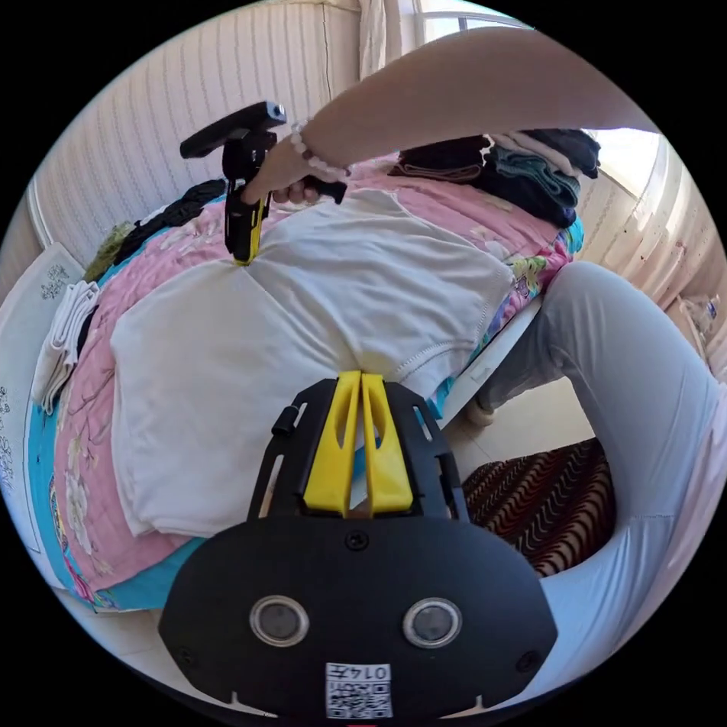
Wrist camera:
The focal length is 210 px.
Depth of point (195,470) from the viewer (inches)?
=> 5.7in
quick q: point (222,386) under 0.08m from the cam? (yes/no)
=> No
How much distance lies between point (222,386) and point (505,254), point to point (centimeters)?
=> 46.6cm
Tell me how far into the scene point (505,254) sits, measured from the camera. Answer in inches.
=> 12.1in
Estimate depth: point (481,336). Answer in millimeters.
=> 233mm
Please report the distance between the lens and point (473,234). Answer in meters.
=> 0.322m
